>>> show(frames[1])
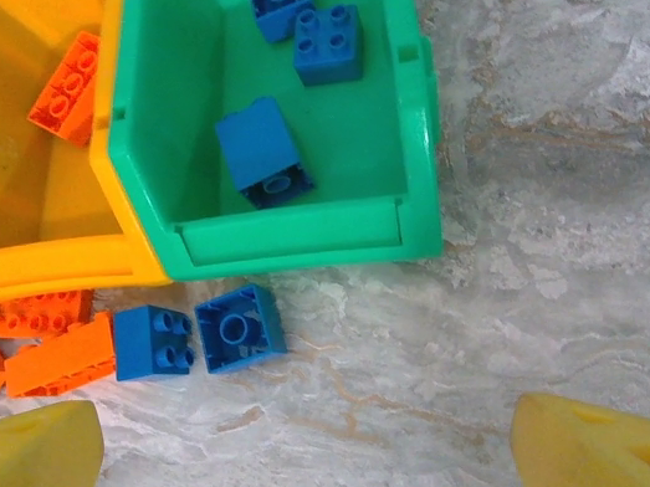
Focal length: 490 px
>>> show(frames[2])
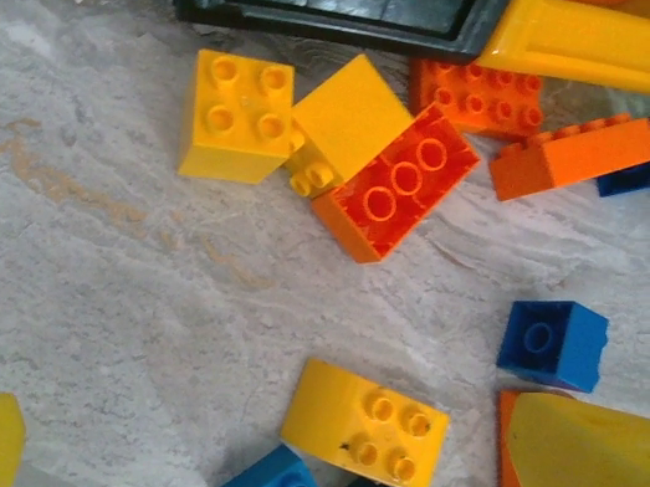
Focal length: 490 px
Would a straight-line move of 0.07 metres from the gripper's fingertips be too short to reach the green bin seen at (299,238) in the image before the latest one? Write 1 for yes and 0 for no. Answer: 1
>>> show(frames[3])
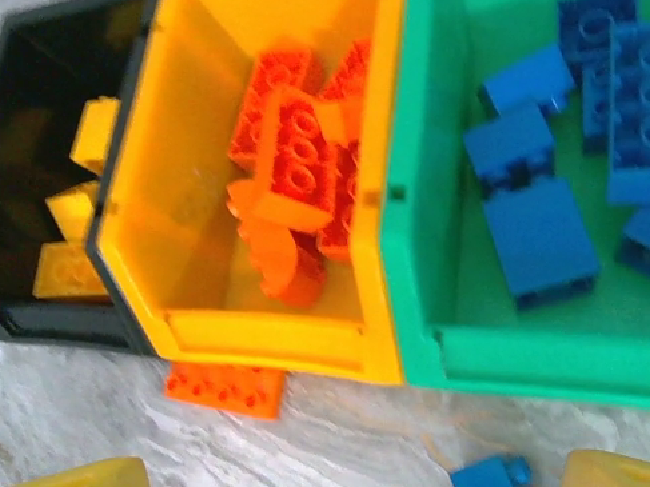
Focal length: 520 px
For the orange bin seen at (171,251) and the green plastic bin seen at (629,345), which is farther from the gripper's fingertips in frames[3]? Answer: The orange bin
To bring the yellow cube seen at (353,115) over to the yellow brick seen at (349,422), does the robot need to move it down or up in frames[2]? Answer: Down
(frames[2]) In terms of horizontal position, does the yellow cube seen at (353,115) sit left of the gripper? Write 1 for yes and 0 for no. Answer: 0
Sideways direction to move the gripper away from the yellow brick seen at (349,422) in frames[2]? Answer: Left
